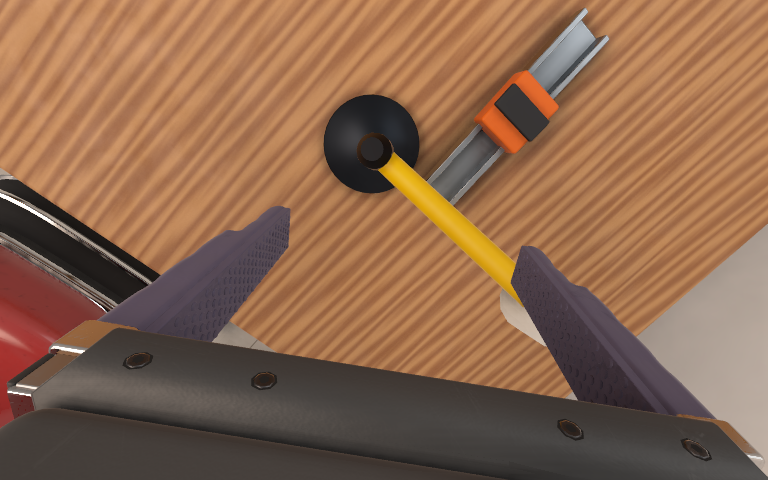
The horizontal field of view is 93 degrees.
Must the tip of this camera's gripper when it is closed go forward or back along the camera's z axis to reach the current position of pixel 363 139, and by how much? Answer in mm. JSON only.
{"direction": "forward", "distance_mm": 111}

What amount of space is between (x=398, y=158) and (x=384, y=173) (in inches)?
0.71

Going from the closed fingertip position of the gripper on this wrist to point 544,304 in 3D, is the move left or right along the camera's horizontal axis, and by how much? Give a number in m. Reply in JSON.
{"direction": "right", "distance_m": 0.061}

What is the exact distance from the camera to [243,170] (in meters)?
0.46

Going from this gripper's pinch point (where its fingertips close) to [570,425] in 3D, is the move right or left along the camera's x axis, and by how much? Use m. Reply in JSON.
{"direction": "right", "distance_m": 0.025}

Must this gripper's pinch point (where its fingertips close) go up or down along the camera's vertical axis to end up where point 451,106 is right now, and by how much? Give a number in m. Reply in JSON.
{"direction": "up", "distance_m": 0.169}

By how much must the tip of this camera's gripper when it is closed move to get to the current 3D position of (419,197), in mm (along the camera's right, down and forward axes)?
(20, -40, 108)

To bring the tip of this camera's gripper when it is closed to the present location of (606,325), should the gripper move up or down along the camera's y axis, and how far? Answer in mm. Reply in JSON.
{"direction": "down", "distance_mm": 27}

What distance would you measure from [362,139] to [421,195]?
0.234ft

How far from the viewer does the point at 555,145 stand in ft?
1.58

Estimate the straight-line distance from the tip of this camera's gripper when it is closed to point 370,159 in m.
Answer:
0.13

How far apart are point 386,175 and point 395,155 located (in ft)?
0.06

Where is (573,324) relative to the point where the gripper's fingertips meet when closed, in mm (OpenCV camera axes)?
(61, 28, -69)

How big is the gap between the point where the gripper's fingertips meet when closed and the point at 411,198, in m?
0.12

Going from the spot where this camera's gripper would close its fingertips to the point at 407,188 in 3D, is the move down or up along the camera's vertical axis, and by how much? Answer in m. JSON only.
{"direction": "up", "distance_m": 0.048}

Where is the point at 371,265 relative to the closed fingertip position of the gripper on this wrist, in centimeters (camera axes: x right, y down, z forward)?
(-2.8, 3.2, 30.5)

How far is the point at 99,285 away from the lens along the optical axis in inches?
26.42

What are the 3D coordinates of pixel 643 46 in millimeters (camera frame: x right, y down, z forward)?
(319, -238, 452)

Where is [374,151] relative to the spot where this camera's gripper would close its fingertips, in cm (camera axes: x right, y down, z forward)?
(-1.9, -7.9, 10.7)

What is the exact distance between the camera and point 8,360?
47.9 centimetres
